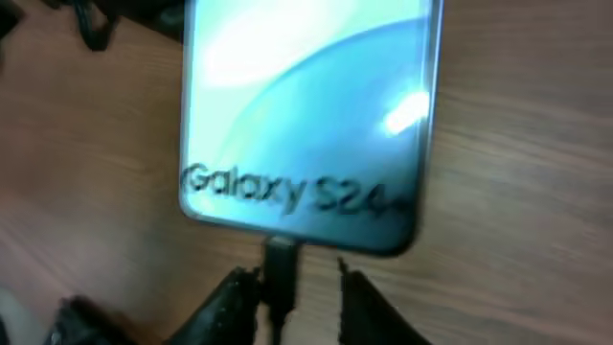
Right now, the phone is 2.0 inches from the gripper tips.
